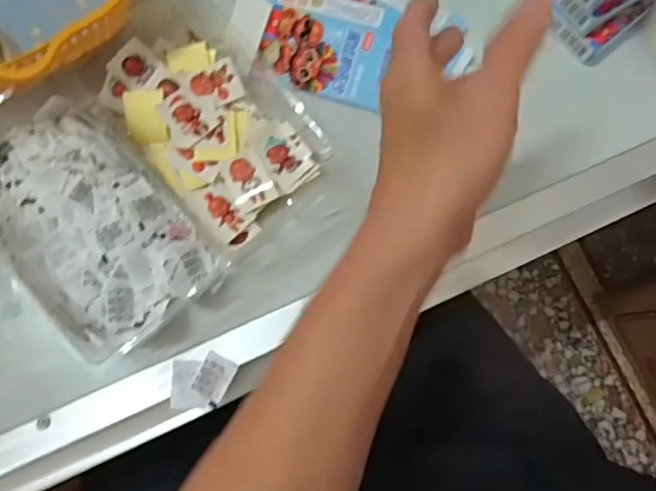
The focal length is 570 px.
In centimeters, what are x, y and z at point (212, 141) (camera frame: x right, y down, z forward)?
(-8.4, -7.6, 40.4)

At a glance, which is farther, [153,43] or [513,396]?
[513,396]

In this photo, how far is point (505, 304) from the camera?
3.646ft

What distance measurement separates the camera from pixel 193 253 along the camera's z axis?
391 millimetres

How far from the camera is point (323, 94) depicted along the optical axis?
1.416ft

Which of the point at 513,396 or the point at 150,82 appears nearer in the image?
the point at 150,82

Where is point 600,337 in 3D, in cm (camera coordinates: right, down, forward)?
(51.5, 17.2, 111.1)

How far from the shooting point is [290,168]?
40.9 centimetres

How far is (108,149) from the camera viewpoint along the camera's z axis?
15.27 inches

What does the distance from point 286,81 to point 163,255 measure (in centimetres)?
16.4

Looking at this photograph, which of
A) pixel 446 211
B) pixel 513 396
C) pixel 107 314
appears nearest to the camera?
pixel 446 211

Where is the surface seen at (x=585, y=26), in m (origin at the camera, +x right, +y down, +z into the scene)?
(0.191, -0.164, 0.421)

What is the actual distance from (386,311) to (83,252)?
222mm

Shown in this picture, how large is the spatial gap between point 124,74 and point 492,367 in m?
0.407

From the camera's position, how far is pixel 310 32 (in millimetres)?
439

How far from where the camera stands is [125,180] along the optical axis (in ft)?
1.283

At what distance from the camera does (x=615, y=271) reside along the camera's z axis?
3.784ft

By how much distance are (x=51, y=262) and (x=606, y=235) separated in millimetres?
1091

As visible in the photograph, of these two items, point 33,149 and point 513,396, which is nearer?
point 33,149

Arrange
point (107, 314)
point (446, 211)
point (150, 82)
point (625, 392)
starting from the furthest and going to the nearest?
point (625, 392) > point (150, 82) > point (107, 314) > point (446, 211)

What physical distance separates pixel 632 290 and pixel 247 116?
0.929 meters

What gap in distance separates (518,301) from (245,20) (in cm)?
84.6

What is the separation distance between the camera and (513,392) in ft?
1.742
